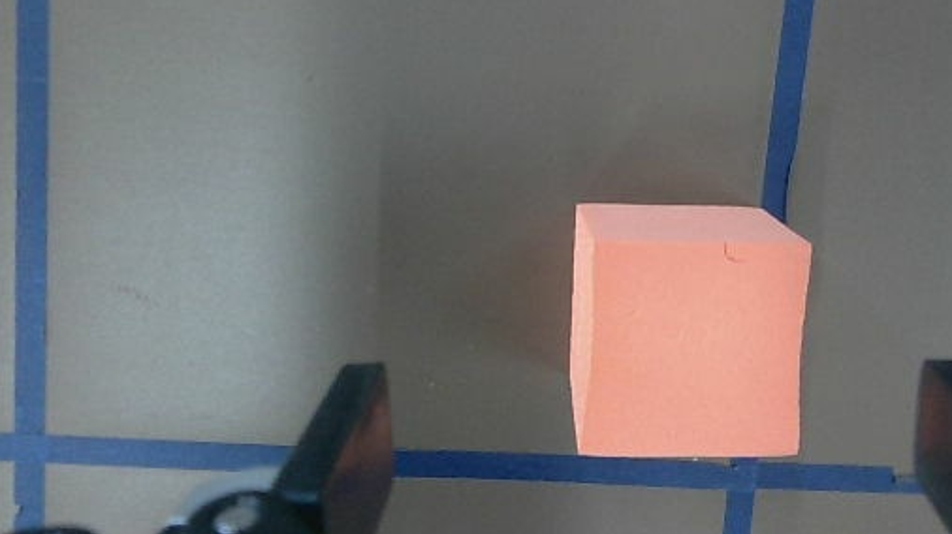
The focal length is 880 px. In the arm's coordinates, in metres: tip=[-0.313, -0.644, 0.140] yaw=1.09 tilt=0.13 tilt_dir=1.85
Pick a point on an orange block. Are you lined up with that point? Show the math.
Orange block: pixel (687, 292)
Spot straight below the gripper: (608, 280)
Offset right in the image ~ 0.021 m
Offset up in the image ~ -0.004 m
Image right, in the arm's axes = (cos(yaw), sin(yaw)) = (cos(1.09), sin(1.09)) = (0.462, 0.887)
Image up, in the arm's axes = (-sin(yaw), cos(yaw)) = (-0.887, 0.462)
Move = offset right * image right + offset up * image up = 0.021 * (0.462, 0.887) + (-0.004) * (-0.887, 0.462) = (0.013, 0.017) m
Target = tip + move = (-0.313, -0.644) + (0.013, 0.017) = (-0.300, -0.627) m
Distance to move = sqrt(0.013**2 + 0.017**2) = 0.021 m
Lined up (within 0.02 m)? 0.021 >= 0.02, so no
